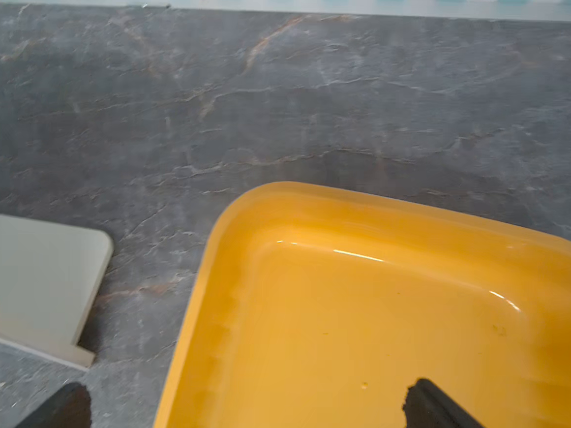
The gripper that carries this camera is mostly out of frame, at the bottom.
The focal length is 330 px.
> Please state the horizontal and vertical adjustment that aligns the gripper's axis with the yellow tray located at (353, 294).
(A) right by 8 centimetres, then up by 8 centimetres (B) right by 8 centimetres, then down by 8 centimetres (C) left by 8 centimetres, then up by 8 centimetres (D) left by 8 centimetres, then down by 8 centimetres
(B)
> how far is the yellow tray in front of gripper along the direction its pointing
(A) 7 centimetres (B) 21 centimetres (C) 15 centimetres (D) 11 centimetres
(C)
